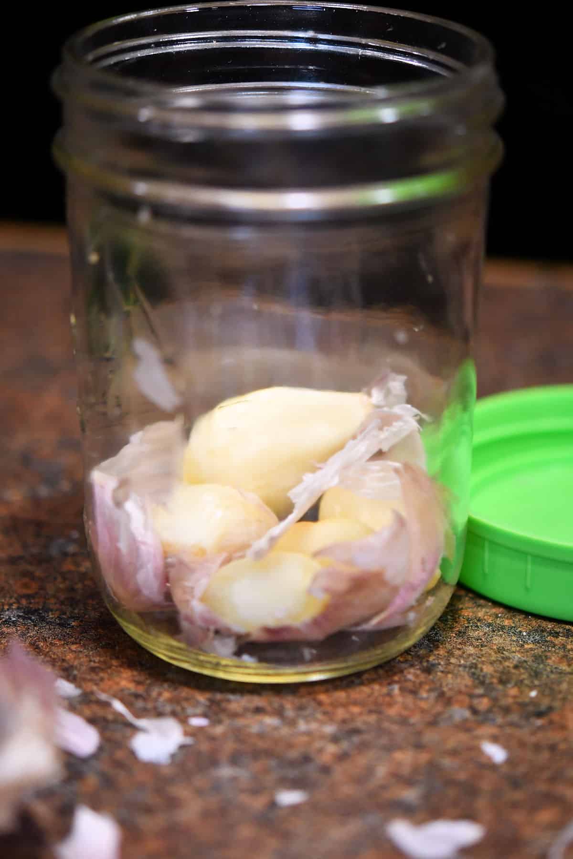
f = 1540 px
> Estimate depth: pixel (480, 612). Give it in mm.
308mm
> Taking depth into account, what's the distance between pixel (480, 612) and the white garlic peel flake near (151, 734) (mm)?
75mm
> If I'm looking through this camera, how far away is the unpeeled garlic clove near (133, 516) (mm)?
279mm
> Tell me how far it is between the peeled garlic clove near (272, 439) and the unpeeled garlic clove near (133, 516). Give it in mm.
30mm
